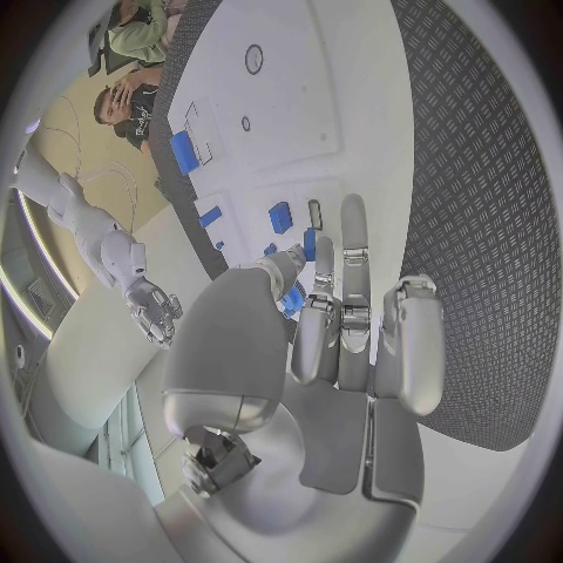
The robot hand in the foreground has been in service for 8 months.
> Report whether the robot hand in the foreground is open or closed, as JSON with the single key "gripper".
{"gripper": "open"}
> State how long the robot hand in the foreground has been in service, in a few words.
8 months
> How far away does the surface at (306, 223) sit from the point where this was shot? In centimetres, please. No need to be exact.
15 centimeters
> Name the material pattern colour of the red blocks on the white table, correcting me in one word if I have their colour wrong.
Blue
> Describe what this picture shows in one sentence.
A grey robotic hand reaches over a white table scattered with blue pieces, with another robot arm at the left and people in the background.
